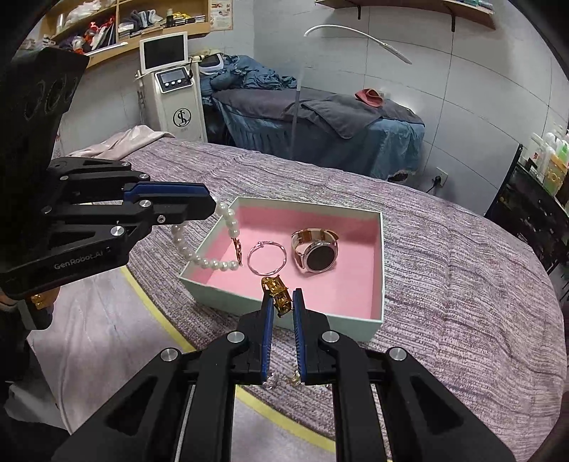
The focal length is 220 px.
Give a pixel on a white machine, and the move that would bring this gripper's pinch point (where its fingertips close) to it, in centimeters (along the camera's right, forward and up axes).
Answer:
(174, 89), offset (-70.2, 89.2, 99.7)

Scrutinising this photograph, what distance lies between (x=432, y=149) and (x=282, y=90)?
114.7 cm

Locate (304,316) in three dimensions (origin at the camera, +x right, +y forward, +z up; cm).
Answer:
(0.9, 9.6, -3.6)

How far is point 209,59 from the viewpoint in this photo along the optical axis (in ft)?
5.132

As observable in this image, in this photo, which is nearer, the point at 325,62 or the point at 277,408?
the point at 277,408

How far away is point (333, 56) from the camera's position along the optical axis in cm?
121.2

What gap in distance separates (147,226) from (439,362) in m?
0.271

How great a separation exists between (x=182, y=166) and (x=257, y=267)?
1.240 ft

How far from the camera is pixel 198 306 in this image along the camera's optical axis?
23.4 cm

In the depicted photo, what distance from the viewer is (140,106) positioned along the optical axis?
3.599ft

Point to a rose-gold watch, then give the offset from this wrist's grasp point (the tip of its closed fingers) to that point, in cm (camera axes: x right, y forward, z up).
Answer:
[315, 251], offset (3.3, 11.1, 2.4)

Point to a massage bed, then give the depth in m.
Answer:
(320, 128), 0.770 m

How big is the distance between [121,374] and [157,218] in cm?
20.0

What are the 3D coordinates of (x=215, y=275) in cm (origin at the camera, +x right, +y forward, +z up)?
(-8.7, 26.6, -4.6)

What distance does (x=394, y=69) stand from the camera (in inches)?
35.85

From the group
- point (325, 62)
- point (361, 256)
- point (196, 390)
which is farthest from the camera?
point (325, 62)

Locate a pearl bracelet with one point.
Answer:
(199,258)

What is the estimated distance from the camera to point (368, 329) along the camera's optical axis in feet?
0.540

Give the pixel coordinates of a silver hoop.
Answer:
(267, 259)

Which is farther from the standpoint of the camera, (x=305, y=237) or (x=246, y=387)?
(x=305, y=237)

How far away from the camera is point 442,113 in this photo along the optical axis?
817mm

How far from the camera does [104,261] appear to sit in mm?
75
